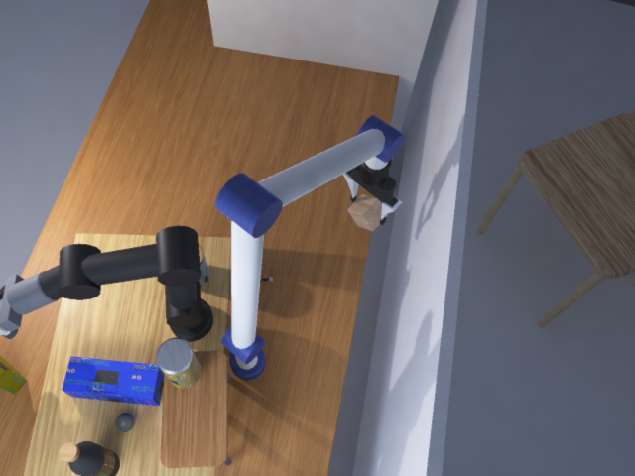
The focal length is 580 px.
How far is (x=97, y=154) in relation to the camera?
4.946 ft

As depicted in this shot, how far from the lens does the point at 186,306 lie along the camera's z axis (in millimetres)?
1150

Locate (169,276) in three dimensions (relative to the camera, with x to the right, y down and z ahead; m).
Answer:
(-0.254, 0.066, 0.979)

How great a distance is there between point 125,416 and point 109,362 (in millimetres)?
115

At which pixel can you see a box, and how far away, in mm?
[113, 381], 1172 mm

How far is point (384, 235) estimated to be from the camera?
2130 mm

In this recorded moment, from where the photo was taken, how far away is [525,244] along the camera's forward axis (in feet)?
7.024

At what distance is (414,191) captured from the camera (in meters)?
1.630

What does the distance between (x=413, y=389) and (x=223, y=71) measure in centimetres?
107.9

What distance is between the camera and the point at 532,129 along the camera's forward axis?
2.379 metres

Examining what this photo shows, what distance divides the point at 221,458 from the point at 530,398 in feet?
3.942

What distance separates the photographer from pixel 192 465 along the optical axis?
103.7 cm

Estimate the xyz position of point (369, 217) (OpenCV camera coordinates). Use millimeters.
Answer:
(115, -45, 1297)

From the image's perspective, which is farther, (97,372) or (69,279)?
(97,372)

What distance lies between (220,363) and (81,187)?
0.654 metres

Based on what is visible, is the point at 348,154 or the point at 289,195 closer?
the point at 289,195

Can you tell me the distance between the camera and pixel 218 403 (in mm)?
1090

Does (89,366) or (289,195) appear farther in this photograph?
(89,366)
